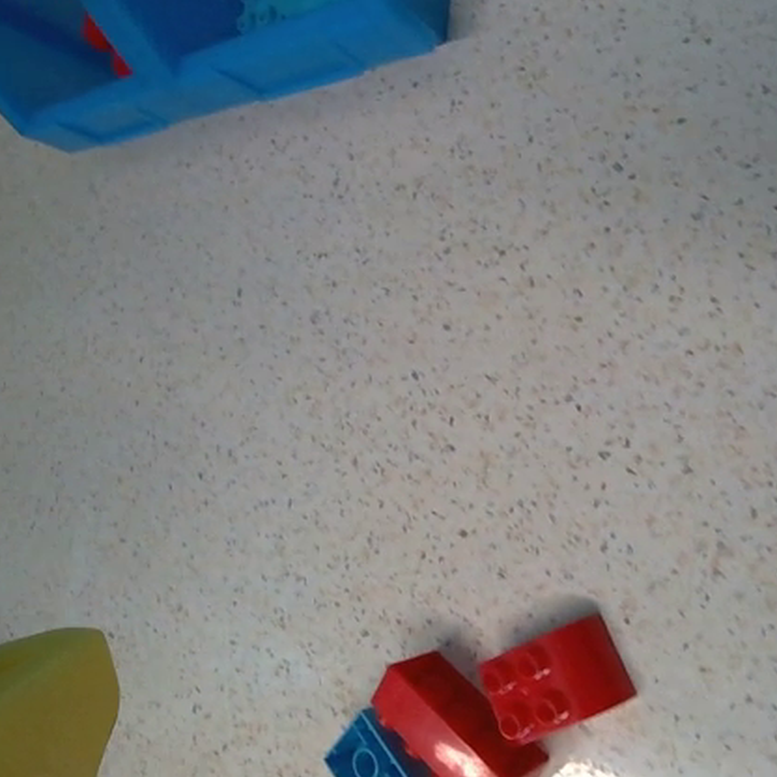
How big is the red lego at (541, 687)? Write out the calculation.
Real size: about 5.0 cm
Edge pixels: (494, 708), (617, 654)
Apparent size = sqrt((617 - 494)^2 + (708 - 654)^2) = 134 px
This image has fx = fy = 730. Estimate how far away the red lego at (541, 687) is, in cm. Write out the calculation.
Depth = focal length * real size / apparent size = 730 * 5.0 / 134 = 27.2 cm
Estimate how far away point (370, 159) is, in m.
0.366
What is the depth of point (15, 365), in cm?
54.7
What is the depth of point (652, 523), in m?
0.265
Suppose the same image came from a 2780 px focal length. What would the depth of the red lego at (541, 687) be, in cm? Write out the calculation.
Depth = focal length * real size / apparent size = 2780 * 5.0 / 134 = 103.7 cm
